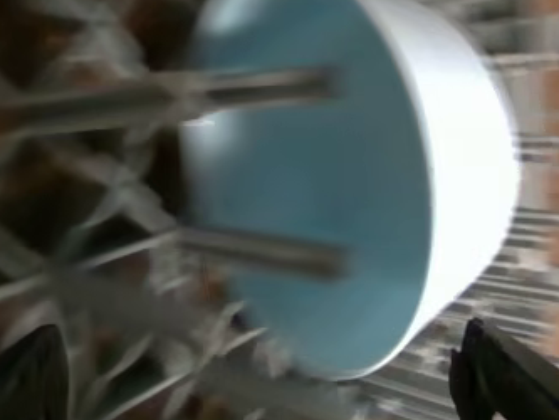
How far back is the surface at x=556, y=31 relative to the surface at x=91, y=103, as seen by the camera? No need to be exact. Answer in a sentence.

Subtracting the depth of the surface at x=91, y=103 from that of the surface at x=556, y=31 gives 254 millimeters.

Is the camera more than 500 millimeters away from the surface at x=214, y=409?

Nope.

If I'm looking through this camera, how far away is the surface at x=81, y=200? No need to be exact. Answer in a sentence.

The surface at x=81, y=200 appears at a camera distance of 190 millimeters.

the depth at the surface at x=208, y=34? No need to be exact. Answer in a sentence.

The range from the camera to the surface at x=208, y=34 is 212 millimeters.

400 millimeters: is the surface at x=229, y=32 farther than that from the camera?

Nope.

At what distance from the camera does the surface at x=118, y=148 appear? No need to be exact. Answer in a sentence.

The surface at x=118, y=148 lies at roughly 200 millimeters from the camera.

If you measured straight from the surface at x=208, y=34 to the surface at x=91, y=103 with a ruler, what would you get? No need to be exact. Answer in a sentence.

Taking depth into account, the surface at x=208, y=34 and the surface at x=91, y=103 are 80 millimeters apart.

